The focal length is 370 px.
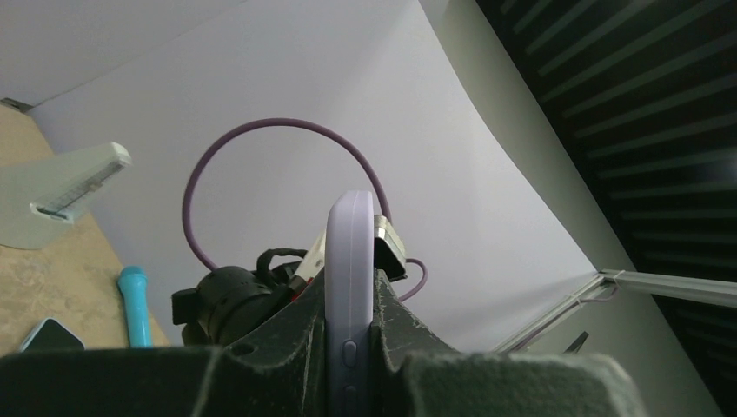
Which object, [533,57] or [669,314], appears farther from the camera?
[669,314]

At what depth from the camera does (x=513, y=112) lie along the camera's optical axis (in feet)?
7.844

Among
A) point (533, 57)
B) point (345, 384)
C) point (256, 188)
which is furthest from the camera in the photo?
point (533, 57)

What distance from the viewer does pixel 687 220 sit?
6.758ft

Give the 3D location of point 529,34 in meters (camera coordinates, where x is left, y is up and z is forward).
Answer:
(-0.924, 1.055, 2.201)

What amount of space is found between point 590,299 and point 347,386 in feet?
3.157

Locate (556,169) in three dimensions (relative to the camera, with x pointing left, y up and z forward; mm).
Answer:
(-1183, 272, 2410)

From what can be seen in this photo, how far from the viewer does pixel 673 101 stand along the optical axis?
175.4cm

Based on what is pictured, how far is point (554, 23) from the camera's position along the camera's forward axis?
2030mm

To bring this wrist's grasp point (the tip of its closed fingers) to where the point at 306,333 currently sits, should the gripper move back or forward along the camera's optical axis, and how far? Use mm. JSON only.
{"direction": "back", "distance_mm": 66}

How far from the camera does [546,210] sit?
0.951 meters

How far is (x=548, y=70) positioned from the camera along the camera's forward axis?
2236 mm

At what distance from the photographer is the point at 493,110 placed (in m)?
2.366

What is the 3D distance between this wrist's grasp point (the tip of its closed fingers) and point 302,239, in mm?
729

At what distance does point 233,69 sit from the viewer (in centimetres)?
88.0

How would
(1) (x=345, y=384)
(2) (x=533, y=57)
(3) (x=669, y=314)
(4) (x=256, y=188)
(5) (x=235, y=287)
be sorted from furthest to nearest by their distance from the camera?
(3) (x=669, y=314)
(2) (x=533, y=57)
(4) (x=256, y=188)
(5) (x=235, y=287)
(1) (x=345, y=384)

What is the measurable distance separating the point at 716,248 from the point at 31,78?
113.33 inches

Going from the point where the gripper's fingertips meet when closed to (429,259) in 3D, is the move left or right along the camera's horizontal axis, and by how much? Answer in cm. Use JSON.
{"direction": "right", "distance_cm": 14.1}

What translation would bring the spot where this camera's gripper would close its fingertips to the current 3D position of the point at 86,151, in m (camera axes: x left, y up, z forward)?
(0.430, 0.116, 0.413)

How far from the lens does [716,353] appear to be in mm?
2454

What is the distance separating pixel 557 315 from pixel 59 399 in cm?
98.9

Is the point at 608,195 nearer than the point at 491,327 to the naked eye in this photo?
No

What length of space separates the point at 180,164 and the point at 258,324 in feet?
2.408

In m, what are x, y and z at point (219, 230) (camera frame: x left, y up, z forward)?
(0.348, -0.042, 0.838)

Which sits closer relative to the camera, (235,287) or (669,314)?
(235,287)

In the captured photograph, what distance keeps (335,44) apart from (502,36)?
6.155ft

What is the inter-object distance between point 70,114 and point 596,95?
91.97 inches
